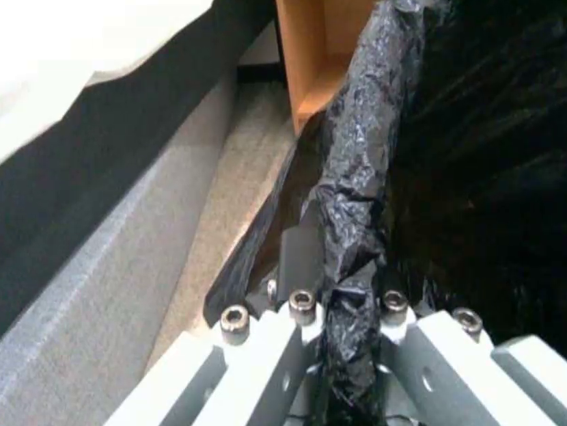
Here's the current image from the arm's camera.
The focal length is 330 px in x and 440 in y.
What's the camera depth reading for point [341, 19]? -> 35.0 inches
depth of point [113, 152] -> 16.5 inches
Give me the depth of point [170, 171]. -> 22.3 inches
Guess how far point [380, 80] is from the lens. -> 4.7 inches
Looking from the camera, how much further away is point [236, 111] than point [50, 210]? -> 25.8 inches
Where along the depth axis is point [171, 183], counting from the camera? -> 22.4 inches
